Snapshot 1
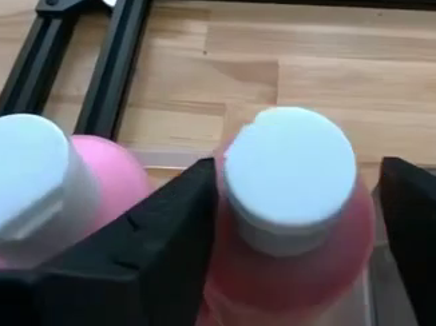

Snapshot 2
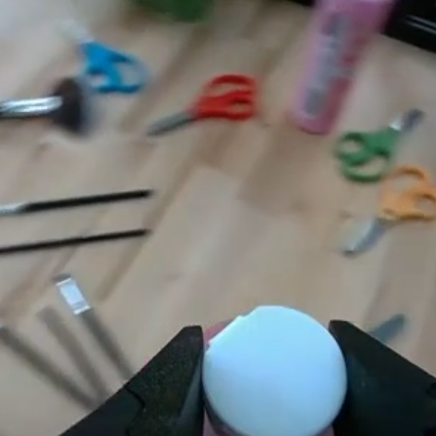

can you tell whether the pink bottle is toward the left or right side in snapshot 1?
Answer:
Right
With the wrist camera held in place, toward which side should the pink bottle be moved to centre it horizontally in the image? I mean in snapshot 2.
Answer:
Left
